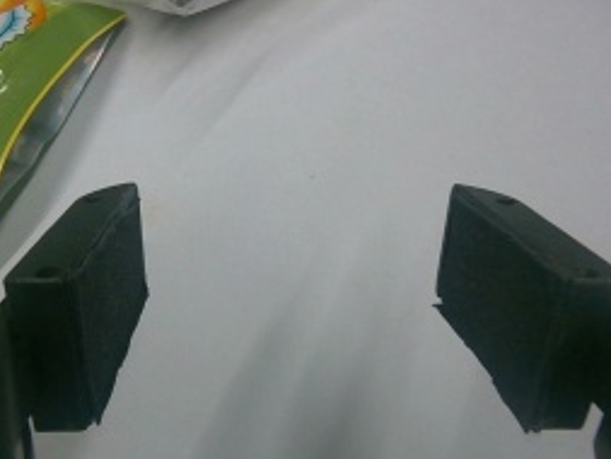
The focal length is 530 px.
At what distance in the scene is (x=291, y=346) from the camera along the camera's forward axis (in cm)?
13.5

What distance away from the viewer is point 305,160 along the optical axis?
174mm

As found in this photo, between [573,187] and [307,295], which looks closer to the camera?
[307,295]

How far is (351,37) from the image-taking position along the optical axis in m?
0.214

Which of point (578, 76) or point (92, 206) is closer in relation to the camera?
point (92, 206)

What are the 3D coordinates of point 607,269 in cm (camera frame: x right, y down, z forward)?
(4.3, 0.6, 7.8)

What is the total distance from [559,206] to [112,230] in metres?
0.138

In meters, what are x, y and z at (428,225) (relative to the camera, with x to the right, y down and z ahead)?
(0.036, -0.001, 0.161)

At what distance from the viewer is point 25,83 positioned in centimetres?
16.0

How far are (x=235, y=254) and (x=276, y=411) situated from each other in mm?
47

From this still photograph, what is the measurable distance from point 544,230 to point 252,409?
7.7 centimetres

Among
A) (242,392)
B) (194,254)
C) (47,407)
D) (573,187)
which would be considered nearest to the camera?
(47,407)

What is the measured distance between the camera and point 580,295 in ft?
0.245

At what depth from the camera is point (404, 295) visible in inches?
5.76

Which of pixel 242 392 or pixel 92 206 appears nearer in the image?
pixel 92 206

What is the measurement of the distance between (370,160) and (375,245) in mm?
33

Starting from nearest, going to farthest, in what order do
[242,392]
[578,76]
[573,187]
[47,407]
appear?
[47,407]
[242,392]
[573,187]
[578,76]

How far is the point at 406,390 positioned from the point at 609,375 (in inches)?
2.34

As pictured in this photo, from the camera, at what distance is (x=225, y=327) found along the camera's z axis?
5.42 inches

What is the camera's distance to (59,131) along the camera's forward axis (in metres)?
0.177

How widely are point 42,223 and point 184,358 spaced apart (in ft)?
0.212

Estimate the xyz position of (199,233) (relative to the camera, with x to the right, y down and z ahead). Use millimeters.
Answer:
(-32, 1, 155)

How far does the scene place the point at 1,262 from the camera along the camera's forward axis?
146mm
